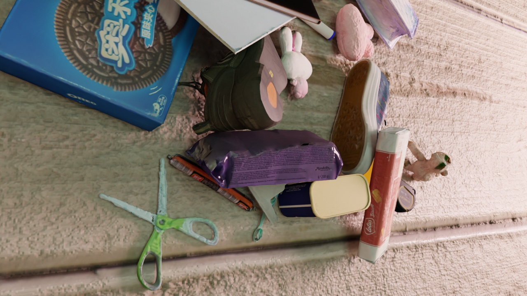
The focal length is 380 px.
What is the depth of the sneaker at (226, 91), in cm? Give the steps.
Opposite edges: (192, 127), (287, 82)
Physical span across the view ≈ 15.3 cm
Span in pixels = √((287 - 192)² + (127 - 82)²) = 105 px
Depth = focal length · physical span / span in pixels = 380 · 15.3 / 105 = 55.4 cm
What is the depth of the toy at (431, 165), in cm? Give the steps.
Opposite edges: (404, 160), (448, 173)
Physical span across the view ≈ 8.9 cm
Span in pixels = √((448 - 404)² + (173 - 160)²) = 46 px
Depth = focal length · physical span / span in pixels = 380 · 8.9 / 46 = 73.5 cm
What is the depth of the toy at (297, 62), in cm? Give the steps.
Opposite edges: (286, 26), (303, 97)
Physical span across the view ≈ 12.5 cm
Span in pixels = √((303 - 286)² + (97 - 26)²) = 73 px
Depth = focal length · physical span / span in pixels = 380 · 12.5 / 73 = 65.1 cm
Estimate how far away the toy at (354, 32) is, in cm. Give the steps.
Opposite edges: (351, 3), (351, 60)
Physical span across the view ≈ 11.1 cm
Span in pixels = 60 - 3 = 57 px
Depth = focal length · physical span / span in pixels = 380 · 11.1 / 57 = 74.0 cm
